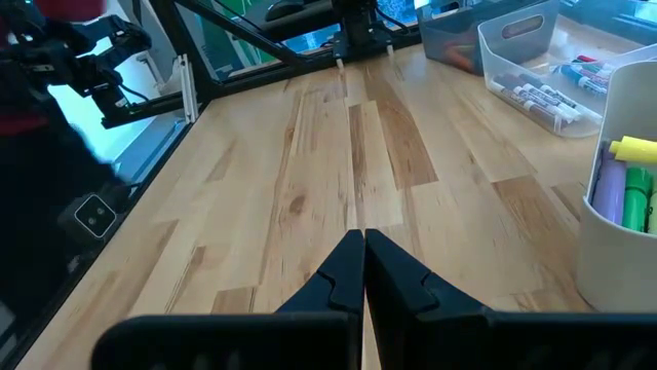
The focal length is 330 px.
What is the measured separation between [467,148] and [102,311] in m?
0.41

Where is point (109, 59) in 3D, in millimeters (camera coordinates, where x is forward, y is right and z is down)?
(740, -504, -285)

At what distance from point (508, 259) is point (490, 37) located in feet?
1.08

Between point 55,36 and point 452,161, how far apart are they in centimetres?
78.0

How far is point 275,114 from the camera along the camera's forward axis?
59.6 centimetres

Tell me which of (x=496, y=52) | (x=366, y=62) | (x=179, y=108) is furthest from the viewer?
(x=179, y=108)

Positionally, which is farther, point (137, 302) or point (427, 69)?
point (427, 69)

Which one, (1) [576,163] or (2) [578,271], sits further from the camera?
(1) [576,163]

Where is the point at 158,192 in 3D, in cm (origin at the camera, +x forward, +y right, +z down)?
(47.9, -25.3, 1.0)

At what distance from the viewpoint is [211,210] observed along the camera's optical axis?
405 mm

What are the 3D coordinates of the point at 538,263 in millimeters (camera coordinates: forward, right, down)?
(238, 147, 56)

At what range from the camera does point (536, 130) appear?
0.36 meters

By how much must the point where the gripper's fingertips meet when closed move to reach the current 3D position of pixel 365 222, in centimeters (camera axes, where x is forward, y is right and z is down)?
(20.9, 2.0, 1.6)

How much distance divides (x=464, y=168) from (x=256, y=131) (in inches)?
13.80

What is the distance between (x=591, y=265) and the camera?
0.621 feet

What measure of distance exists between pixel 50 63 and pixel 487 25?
2.481ft

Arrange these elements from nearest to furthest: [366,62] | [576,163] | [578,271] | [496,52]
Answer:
[578,271] < [576,163] < [496,52] < [366,62]

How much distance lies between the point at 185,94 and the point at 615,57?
0.72 meters

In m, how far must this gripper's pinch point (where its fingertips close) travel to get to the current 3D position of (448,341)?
0.06

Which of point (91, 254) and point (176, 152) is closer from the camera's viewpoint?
point (91, 254)

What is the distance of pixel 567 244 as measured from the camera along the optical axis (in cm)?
24.4

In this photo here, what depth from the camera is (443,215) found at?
0.981 feet

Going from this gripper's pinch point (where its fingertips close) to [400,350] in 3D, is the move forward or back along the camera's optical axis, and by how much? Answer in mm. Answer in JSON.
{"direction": "back", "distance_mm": 43}

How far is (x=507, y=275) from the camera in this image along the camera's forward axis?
23.6cm

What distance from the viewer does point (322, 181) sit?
0.39 m

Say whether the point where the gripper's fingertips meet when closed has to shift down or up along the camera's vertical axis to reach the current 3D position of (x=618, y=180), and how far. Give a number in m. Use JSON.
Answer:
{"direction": "up", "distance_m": 0.022}

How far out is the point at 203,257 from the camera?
341 millimetres
